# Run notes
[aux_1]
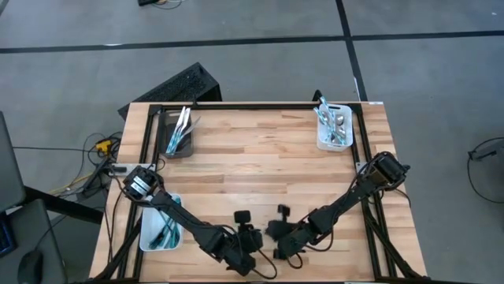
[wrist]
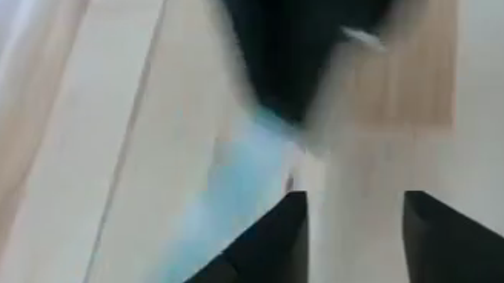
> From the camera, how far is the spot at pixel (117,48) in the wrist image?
about 23.9 cm
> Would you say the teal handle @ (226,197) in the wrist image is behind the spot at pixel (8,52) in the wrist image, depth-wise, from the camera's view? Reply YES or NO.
NO
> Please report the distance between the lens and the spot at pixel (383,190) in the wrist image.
about 16.8 cm
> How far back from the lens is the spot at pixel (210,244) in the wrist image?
about 18.6 cm
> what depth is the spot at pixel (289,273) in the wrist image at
about 7.3 cm
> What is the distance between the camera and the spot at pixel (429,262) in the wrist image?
about 8.5 cm
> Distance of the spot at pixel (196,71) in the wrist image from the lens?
about 21.7 cm
